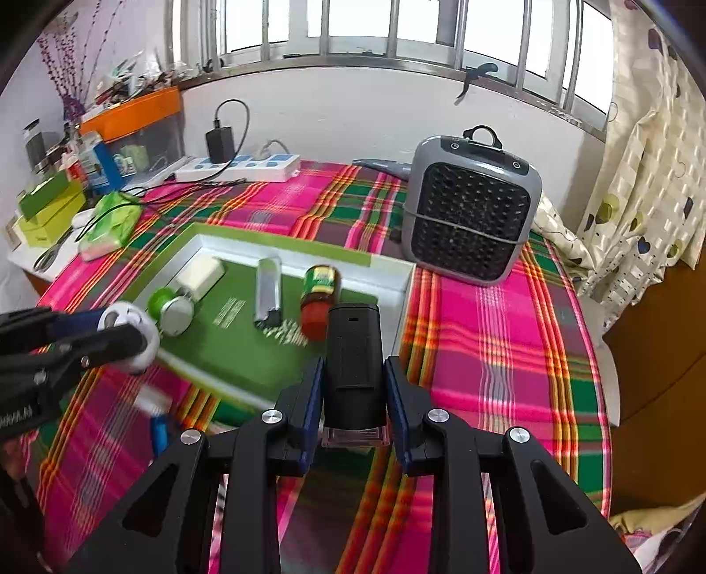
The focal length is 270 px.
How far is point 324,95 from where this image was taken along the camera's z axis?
0.461 meters

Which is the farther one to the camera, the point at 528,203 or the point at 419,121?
the point at 419,121

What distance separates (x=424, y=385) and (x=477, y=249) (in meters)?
0.125

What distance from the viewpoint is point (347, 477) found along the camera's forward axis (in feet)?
0.459

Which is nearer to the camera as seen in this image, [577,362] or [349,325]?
[349,325]

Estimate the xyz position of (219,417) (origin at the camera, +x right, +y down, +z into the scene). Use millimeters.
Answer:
(-92, 84, 160)

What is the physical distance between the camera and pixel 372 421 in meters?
0.098

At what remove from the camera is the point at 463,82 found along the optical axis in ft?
1.270

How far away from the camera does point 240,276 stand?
249mm

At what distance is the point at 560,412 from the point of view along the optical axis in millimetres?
161

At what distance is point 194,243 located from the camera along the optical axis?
0.879 feet

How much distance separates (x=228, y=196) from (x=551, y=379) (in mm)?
474

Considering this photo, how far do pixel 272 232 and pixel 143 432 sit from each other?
9.80 inches

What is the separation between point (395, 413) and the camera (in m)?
0.085

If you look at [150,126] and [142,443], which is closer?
[142,443]

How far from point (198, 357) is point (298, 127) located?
1.789ft

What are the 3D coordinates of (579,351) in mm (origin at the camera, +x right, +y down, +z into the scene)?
(234, 56, 200)

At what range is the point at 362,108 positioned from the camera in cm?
47.3

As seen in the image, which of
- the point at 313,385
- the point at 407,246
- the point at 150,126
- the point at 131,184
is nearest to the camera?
the point at 313,385

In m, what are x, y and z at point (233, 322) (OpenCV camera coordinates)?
(-0.100, 0.022, 0.214)

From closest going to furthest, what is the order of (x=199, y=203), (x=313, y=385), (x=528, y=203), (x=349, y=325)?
(x=313, y=385), (x=349, y=325), (x=528, y=203), (x=199, y=203)

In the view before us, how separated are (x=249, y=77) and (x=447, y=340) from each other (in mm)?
657

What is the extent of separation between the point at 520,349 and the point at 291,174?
41.3 cm
